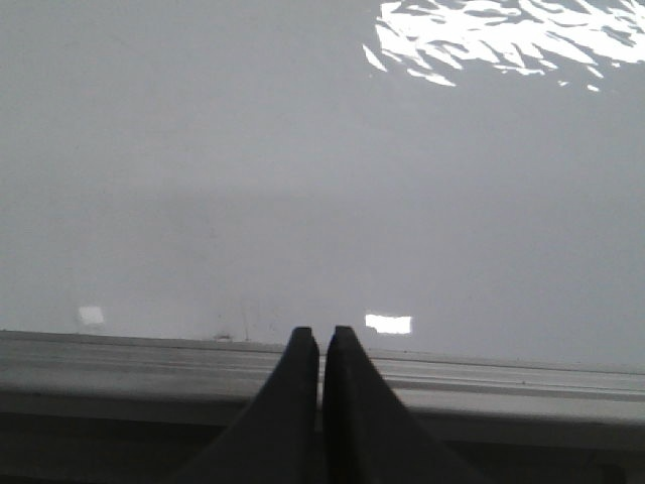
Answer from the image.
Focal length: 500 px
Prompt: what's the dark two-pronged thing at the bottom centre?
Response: Probably the gripper's own fingers.

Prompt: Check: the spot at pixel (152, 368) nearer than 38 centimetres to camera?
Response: Yes

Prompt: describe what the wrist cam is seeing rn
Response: A smooth, pale grey surface fills most of the view, with bright rippled glare at the top right and a small bright reflection lower down. A grey ledge or edge runs across below it, with a darker area underneath. Two dark finger-like tips poke in from the bottom centre.

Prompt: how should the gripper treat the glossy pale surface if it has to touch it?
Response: Lightly, to avoid scratching it.

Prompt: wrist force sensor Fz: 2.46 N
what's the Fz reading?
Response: 2.46 N

